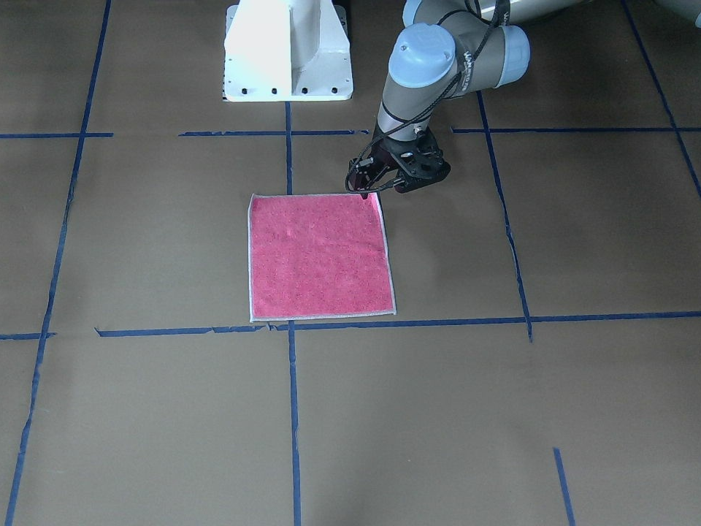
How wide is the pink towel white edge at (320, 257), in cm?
24.9
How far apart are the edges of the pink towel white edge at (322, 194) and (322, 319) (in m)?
0.238
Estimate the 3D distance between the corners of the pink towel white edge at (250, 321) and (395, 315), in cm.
24.2
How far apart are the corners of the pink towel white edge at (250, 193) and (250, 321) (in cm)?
24.2
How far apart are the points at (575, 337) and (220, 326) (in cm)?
59.5
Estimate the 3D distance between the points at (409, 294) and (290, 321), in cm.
21.0
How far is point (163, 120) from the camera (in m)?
1.001
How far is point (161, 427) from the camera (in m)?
0.761
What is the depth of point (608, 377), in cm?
82.0
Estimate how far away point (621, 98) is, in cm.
107.1
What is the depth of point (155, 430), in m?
0.760
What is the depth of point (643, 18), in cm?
118.3
